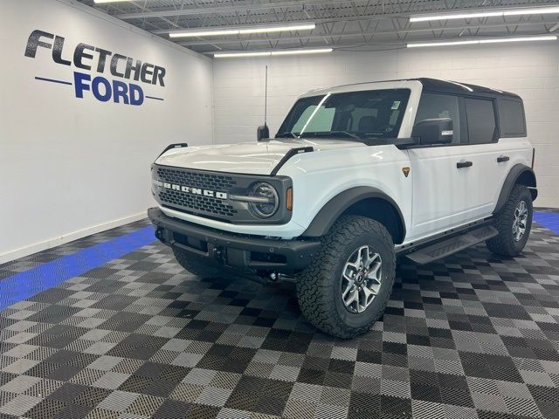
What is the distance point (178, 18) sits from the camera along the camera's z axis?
6910mm

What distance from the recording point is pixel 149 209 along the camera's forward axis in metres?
3.21

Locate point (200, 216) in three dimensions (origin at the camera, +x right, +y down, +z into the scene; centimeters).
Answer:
(-52, 5, 262)

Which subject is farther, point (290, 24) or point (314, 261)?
point (290, 24)

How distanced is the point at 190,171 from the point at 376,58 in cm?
696

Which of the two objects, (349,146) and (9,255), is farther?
(9,255)

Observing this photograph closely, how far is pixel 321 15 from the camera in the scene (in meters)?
6.71

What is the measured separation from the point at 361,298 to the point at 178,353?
4.04 feet

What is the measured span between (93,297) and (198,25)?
562 centimetres

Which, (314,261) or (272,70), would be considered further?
(272,70)

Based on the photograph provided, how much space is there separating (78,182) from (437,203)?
4.72 metres

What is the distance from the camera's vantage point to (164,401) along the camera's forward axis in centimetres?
202

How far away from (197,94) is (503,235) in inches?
265

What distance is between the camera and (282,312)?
10.0 feet

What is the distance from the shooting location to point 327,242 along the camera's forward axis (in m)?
2.43

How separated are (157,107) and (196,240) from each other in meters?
5.41

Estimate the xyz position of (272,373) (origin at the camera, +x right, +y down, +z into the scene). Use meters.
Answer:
(-0.04, 0.93, 2.25)

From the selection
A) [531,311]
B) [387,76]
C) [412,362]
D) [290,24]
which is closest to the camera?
[412,362]

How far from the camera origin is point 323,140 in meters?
3.19

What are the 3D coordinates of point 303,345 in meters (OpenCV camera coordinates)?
(0.15, 0.87, 2.55)

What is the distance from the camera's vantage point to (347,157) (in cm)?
250

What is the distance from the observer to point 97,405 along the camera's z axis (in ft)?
6.52

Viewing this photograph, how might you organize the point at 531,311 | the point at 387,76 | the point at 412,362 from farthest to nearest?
the point at 387,76 > the point at 531,311 > the point at 412,362
